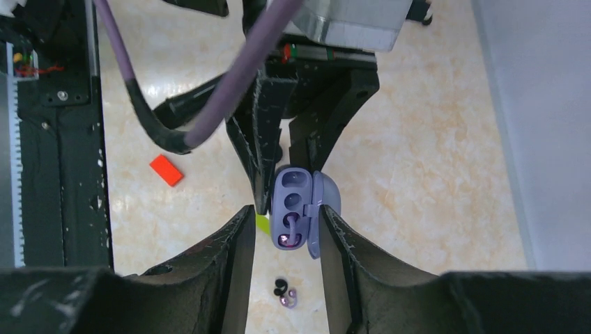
The distance from the gripper fingertips to the lilac charging case near (302, 191) is what? Report lengths in centimetres.
Answer:
6
